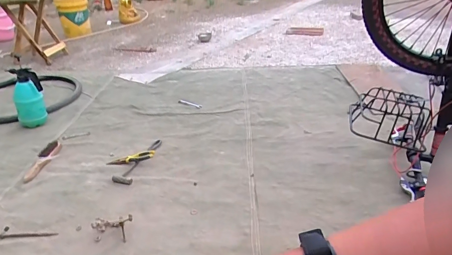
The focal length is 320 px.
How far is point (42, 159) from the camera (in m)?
1.300
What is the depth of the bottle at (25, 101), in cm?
153.9
